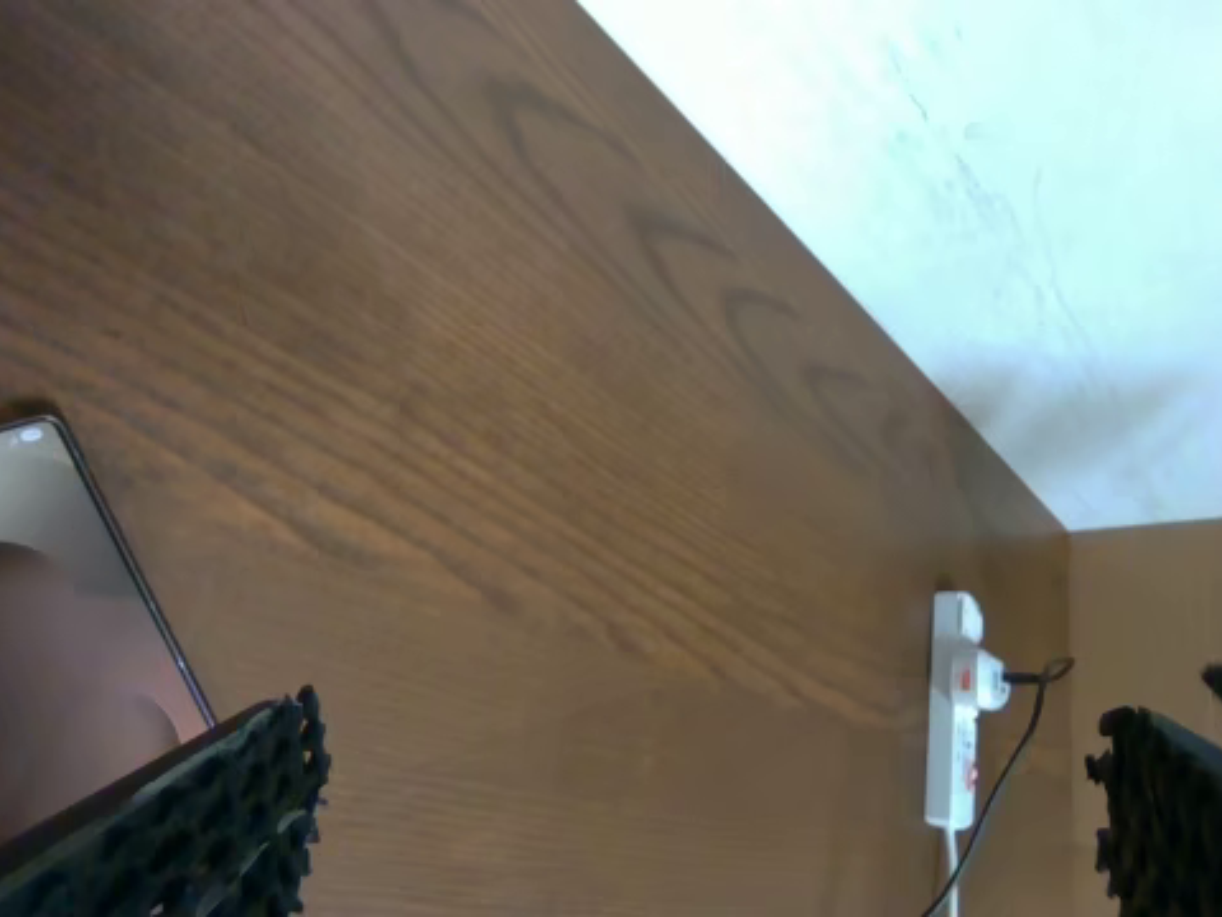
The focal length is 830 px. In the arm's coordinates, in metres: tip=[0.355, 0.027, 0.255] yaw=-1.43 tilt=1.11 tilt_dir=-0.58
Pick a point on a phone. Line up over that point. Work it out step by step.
Phone: at (54, 689)
Where the gripper would land: (27, 710)
Gap right in the picture ≈ 0.006 m
Gap up in the picture ≈ 0.006 m
Picture right, in the arm's axes = (cos(yaw), sin(yaw)) = (cos(-1.43), sin(-1.43)) = (0.140, -0.990)
Picture up, in the arm's axes = (-sin(yaw), cos(yaw)) = (0.990, 0.140)
Move = gap right * picture right + gap up * picture up = 0.006 * (0.140, -0.990) + 0.006 * (0.990, 0.140) = (0.007, -0.005) m
New position = tip + move = (0.355, 0.027) + (0.007, -0.005) = (0.362, 0.022) m
Length of the move = sqrt(0.007^2 + (-0.005)^2) = 0.009 m
Lined up to begin with (within 0.02 m)? 0.009 < 0.02, so yes
